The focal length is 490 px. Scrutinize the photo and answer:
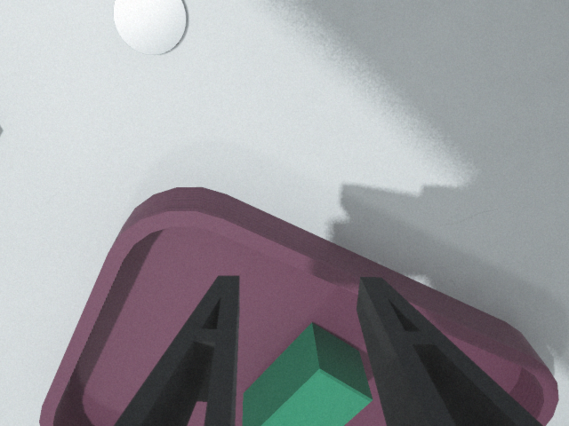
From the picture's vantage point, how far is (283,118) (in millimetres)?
188

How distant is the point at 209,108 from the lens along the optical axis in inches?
7.29

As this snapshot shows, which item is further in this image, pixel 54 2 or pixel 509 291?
pixel 509 291

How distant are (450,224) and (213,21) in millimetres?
125

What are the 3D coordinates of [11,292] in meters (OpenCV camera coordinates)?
(-0.124, 0.036, 0.215)

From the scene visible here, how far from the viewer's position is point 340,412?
0.208m

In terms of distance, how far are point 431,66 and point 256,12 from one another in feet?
0.218

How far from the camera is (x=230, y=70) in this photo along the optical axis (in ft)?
0.590

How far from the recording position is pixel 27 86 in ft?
0.582

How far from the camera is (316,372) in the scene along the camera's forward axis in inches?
7.83

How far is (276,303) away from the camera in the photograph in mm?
221

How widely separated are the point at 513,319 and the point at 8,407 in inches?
9.94

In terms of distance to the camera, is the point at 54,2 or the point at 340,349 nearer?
the point at 54,2

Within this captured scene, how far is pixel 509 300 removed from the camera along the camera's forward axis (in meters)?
0.230

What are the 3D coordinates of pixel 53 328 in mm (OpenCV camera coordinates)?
(-108, 55, 225)

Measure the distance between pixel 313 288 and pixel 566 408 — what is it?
15.3cm
